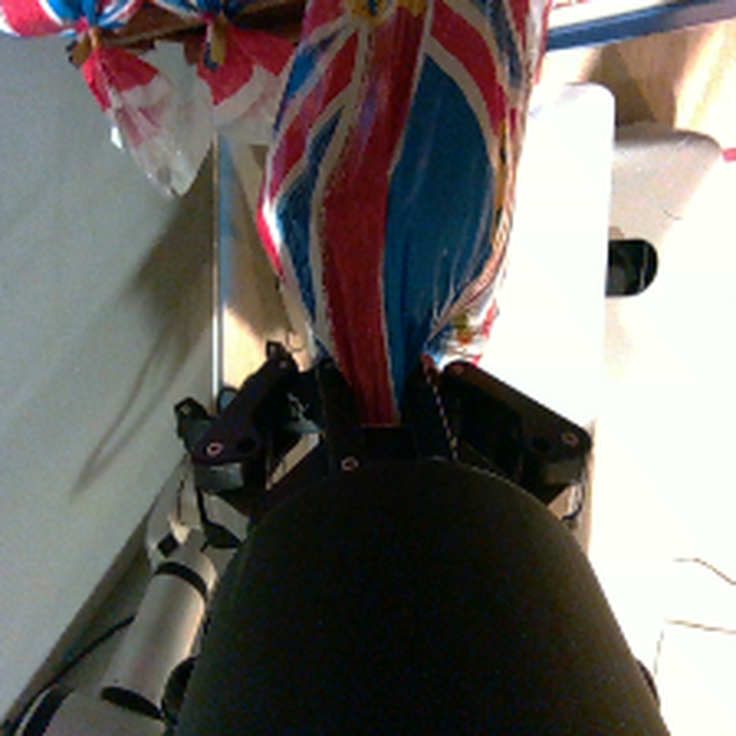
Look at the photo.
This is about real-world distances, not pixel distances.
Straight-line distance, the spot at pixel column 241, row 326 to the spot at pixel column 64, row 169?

51.7 cm.

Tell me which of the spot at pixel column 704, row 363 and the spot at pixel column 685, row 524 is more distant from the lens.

The spot at pixel column 685, row 524.

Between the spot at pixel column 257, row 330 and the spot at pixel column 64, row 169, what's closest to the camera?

The spot at pixel column 64, row 169.

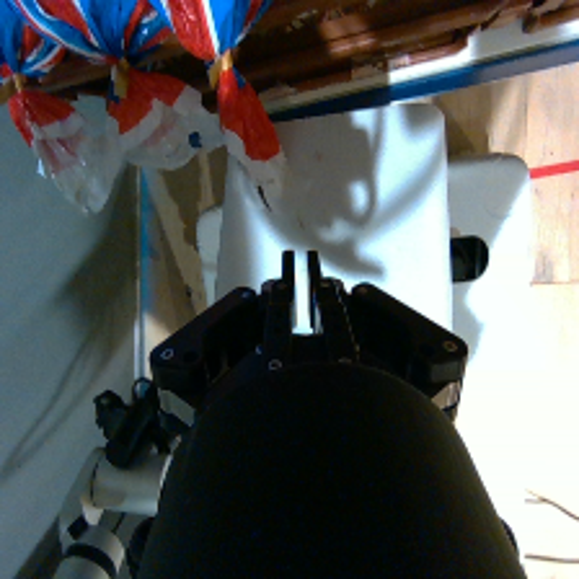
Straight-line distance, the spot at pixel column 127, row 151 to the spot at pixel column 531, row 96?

66.8 cm.

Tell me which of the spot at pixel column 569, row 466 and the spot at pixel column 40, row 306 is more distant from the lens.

The spot at pixel column 569, row 466.

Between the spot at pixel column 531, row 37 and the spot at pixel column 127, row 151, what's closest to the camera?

The spot at pixel column 127, row 151.

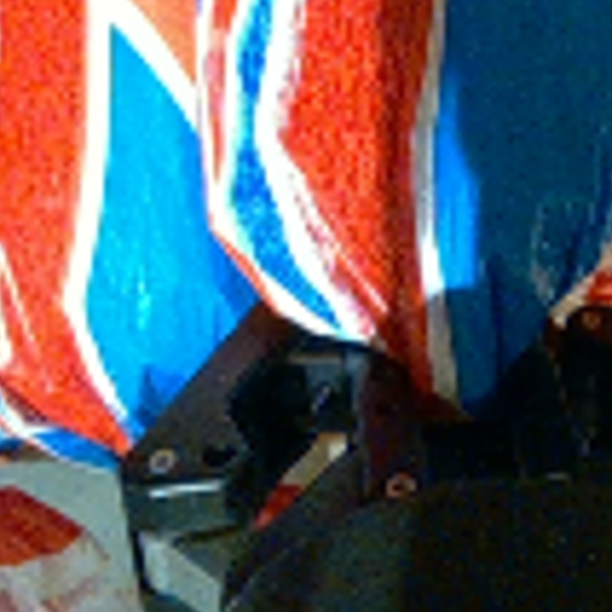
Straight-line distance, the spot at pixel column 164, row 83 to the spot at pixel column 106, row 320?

4.5 cm.

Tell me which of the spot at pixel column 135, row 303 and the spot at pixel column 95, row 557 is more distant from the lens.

The spot at pixel column 95, row 557.

